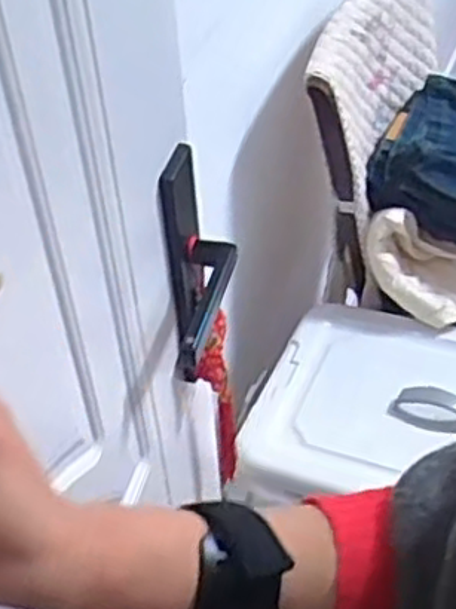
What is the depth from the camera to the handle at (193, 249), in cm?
74.0
